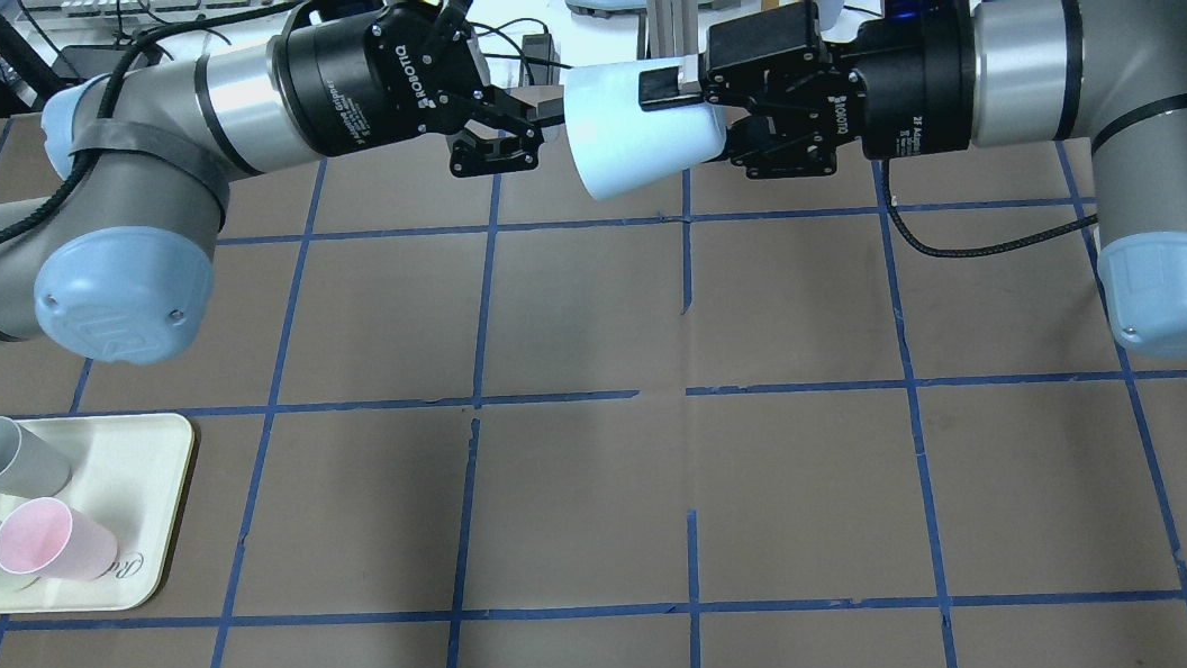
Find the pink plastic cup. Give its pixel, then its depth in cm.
(37, 535), 81.0 cm
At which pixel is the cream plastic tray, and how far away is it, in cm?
(130, 468), 87.8 cm
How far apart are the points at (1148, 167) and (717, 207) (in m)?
0.653
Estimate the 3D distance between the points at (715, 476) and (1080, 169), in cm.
61.2
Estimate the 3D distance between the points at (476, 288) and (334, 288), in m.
0.181
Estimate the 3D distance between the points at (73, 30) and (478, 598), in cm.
124.8
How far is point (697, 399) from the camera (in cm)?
88.2
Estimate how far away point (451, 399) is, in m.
0.900
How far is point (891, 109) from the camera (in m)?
0.414
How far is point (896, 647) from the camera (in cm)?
76.6
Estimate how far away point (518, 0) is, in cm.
128.5
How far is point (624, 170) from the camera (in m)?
0.468
